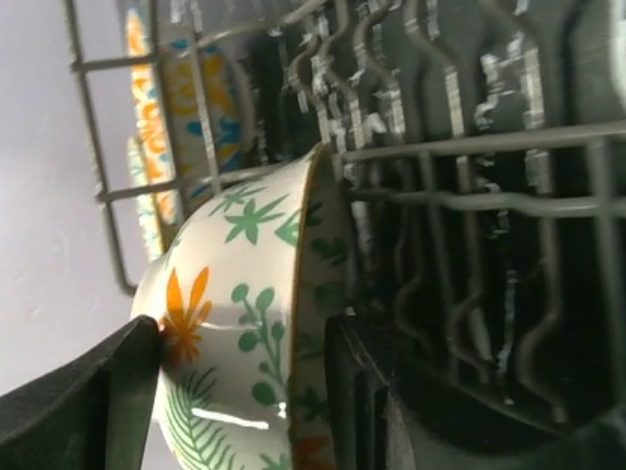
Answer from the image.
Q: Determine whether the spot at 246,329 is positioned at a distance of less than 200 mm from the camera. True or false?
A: true
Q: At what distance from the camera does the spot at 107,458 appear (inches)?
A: 3.8 in
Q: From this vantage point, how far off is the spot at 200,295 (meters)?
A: 0.138 m
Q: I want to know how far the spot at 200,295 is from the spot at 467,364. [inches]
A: 3.5 in
